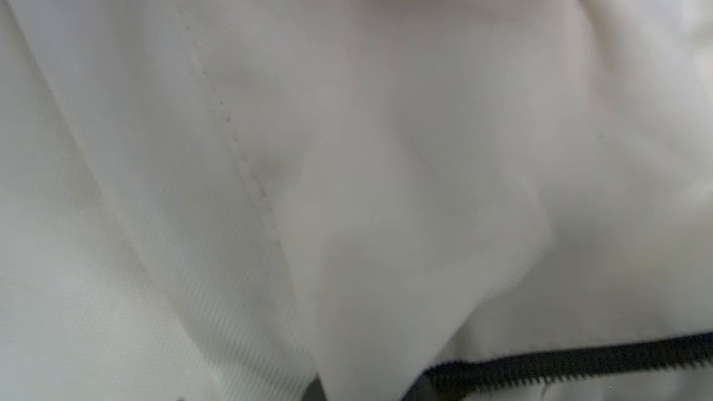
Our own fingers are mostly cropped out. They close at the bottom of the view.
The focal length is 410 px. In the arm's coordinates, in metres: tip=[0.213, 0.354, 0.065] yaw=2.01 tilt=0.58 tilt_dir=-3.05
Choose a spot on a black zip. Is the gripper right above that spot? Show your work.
Black zip: pixel (459, 378)
Going straight down, the gripper lands at: (369, 398)
Error right in the picture: about 0.024 m
Error up in the picture: about 0.001 m
Picture right, in the arm's axes = (cos(yaw), sin(yaw)) = (cos(2.01), sin(2.01)) = (-0.425, 0.905)
Picture up, in the arm's axes = (-sin(yaw), cos(yaw)) = (-0.905, -0.425)
Move = error right * picture right + error up * picture up = 0.024 * (-0.425, 0.905) + 0.001 * (-0.905, -0.425) = (-0.011, 0.021) m
Target = tip + move = (0.213, 0.354) + (-0.011, 0.021) = (0.202, 0.375) m
Length of the move = sqrt((-0.011)^2 + 0.021^2) = 0.024 m
Lined up (within 0.02 m)? 0.024 >= 0.02, so no
